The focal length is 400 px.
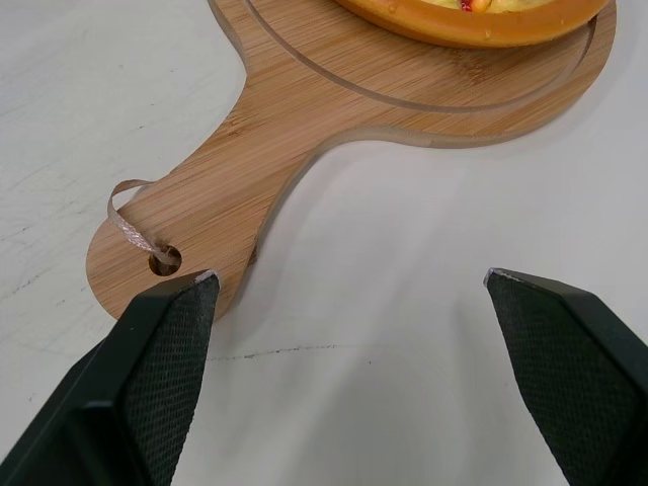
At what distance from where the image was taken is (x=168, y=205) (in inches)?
4.82

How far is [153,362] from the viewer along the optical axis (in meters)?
0.065

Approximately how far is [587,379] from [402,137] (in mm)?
107

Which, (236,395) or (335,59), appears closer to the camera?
(236,395)

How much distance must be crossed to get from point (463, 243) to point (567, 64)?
0.096 metres

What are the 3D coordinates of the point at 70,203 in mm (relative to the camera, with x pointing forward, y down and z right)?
(136, -14, -89)

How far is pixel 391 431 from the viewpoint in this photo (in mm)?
122

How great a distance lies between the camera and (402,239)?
0.140 m

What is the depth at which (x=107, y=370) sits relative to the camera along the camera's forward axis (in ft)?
0.195

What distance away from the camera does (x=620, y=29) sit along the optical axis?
18.2 cm

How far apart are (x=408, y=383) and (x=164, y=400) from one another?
8.0cm

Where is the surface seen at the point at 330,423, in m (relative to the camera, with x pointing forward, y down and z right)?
(0.121, 0.055, 0.001)

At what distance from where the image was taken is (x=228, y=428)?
11.9 cm

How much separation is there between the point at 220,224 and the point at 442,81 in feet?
0.335

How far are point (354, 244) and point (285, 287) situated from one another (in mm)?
28

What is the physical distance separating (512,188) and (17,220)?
6.92 inches

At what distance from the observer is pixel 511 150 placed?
0.155 meters

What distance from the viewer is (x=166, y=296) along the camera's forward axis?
0.076m

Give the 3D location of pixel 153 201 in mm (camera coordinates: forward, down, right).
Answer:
(122, -13, -53)

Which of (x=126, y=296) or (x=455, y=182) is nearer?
(x=126, y=296)

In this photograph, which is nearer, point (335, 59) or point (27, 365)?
point (27, 365)
